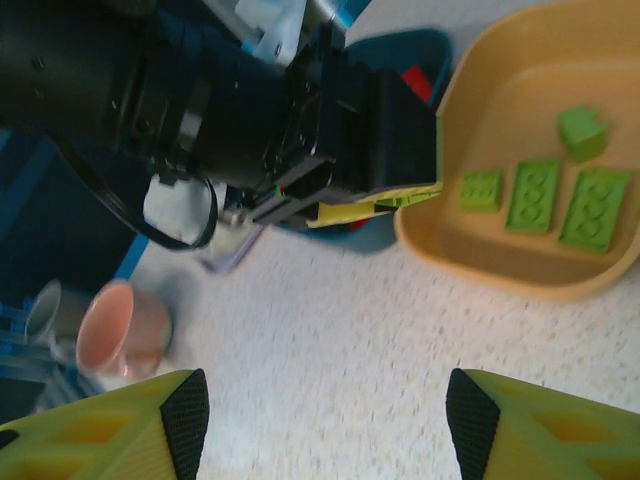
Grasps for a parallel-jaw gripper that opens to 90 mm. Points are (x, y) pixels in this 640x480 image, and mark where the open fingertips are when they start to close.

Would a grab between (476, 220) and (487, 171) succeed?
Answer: Yes

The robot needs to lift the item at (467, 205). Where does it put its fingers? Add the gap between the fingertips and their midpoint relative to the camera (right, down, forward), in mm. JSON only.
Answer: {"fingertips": [[456, 195], [513, 198]], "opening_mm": 50, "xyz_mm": [144, -42, 346]}

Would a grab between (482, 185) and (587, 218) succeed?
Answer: No

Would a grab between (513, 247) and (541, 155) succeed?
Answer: Yes

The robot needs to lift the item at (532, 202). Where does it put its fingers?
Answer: [[524, 248], [541, 155]]

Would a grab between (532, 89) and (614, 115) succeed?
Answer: No

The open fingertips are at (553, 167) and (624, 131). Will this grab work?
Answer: Yes

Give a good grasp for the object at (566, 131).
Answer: [[551, 155], [613, 126]]

